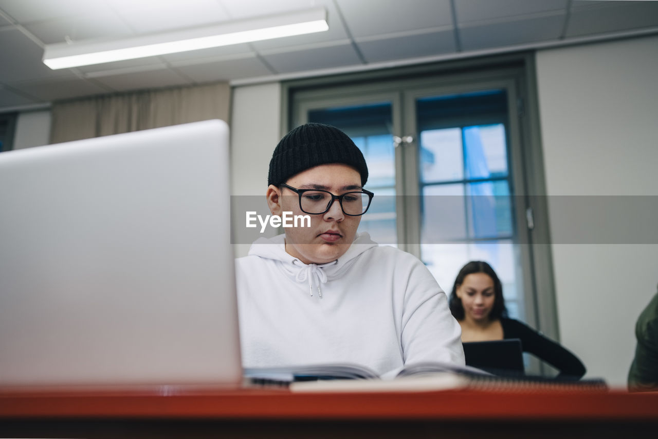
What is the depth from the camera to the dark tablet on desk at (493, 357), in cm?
174.1
